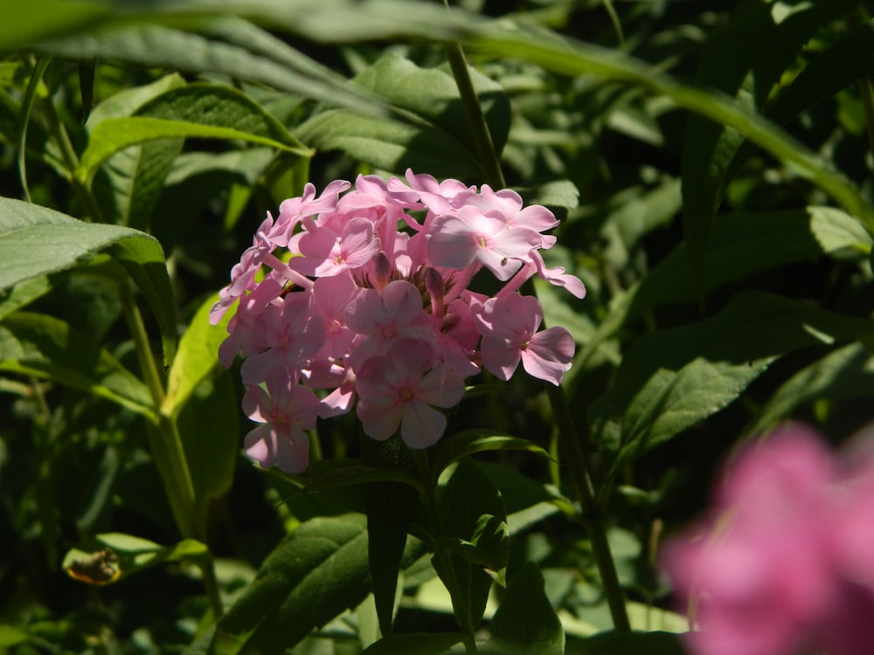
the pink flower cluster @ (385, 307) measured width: 8.0 centimetres
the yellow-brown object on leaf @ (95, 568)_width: 0.9 centimetres
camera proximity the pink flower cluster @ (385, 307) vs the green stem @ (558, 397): the pink flower cluster
